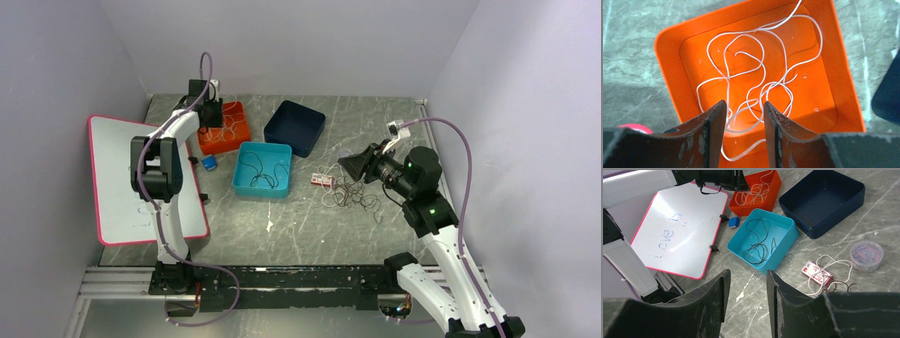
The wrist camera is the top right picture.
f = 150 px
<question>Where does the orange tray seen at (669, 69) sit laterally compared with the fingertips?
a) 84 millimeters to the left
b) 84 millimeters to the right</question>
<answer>a</answer>
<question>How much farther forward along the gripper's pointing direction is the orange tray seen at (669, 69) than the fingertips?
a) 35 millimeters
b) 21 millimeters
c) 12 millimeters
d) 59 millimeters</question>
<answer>a</answer>
